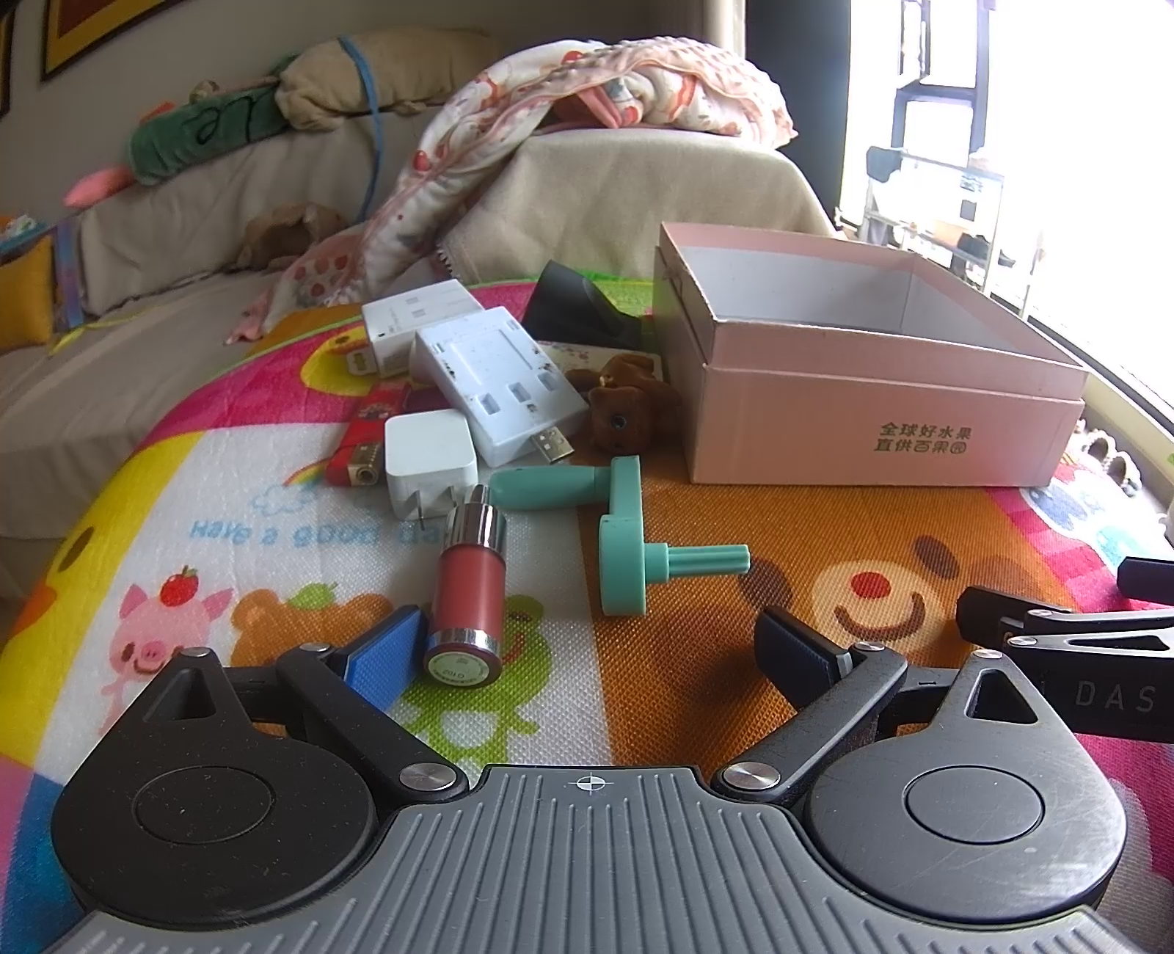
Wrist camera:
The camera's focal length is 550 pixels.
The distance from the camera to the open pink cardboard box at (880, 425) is 19.8 centimeters.
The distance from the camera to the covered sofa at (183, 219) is 83.2 centimeters.
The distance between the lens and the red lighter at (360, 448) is 21.7 centimeters.
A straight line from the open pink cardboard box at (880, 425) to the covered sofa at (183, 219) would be 128.8 centimeters long.
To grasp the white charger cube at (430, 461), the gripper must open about 3.4 centimeters.
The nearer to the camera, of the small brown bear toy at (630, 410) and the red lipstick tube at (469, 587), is the red lipstick tube.
